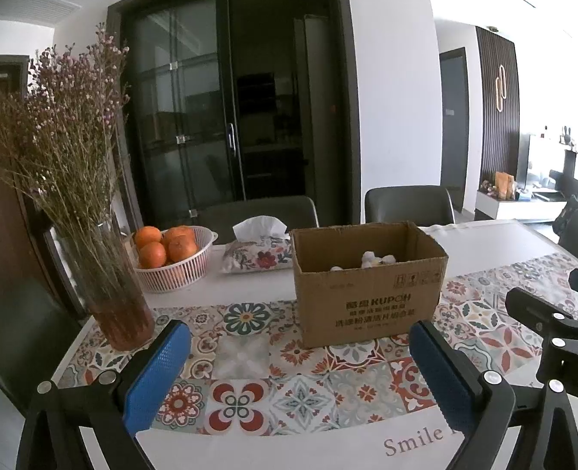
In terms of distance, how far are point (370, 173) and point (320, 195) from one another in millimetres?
411

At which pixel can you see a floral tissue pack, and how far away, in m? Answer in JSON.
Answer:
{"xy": [257, 253], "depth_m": 0.629}

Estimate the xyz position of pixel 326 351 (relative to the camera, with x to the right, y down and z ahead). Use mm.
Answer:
(61, 188, 398)

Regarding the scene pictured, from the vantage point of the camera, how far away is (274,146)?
169.8 centimetres

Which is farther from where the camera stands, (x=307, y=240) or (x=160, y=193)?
(x=160, y=193)

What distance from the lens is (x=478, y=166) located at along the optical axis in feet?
7.661

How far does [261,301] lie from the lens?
0.538 metres

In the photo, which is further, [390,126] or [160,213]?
[160,213]

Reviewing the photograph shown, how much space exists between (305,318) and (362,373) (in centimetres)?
12.4

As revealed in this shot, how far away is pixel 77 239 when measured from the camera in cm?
32.0

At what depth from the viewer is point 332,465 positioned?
8.73 inches

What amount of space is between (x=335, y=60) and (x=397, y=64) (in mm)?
412

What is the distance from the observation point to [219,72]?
4.470 feet

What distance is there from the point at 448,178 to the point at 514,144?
3.512 ft

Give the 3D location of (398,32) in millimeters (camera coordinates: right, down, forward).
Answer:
(657, -1268, 1177)

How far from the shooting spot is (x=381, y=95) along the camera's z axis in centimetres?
135.6

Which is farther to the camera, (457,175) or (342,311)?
(457,175)

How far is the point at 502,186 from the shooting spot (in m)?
2.061
